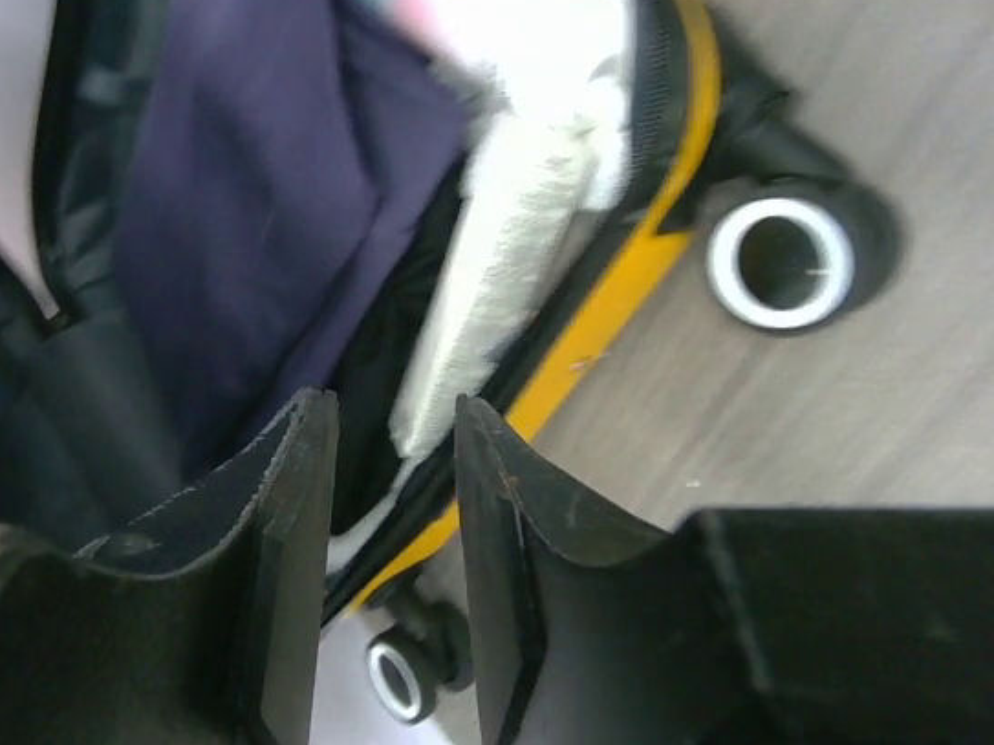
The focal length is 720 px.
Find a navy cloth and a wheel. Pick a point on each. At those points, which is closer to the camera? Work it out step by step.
Navy cloth: pixel (301, 136), depth: about 33.2 cm
Wheel: pixel (804, 251), depth: about 24.3 cm
Depths: 24.3 < 33.2
Answer: wheel
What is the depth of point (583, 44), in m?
0.254
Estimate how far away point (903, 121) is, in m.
0.254
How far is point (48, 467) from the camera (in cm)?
48.5
